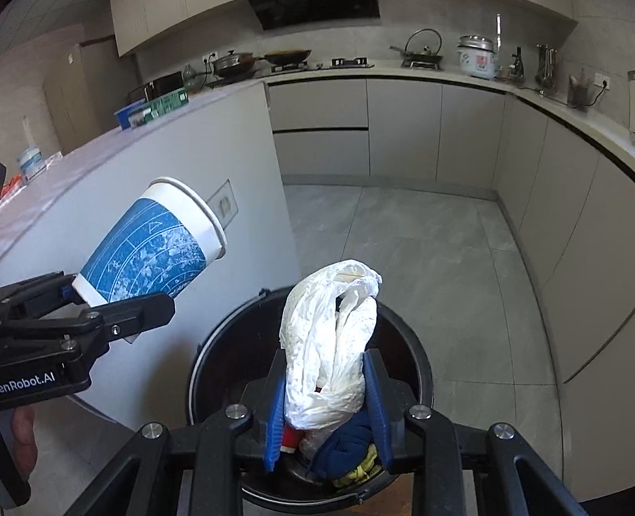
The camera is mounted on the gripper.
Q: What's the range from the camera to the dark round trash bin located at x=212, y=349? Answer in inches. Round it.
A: 11 inches
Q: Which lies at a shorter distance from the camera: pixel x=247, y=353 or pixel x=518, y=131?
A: pixel x=247, y=353
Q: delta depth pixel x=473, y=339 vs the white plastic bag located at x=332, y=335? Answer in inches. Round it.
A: 32 inches
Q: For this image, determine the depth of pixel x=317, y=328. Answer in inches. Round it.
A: 5 inches
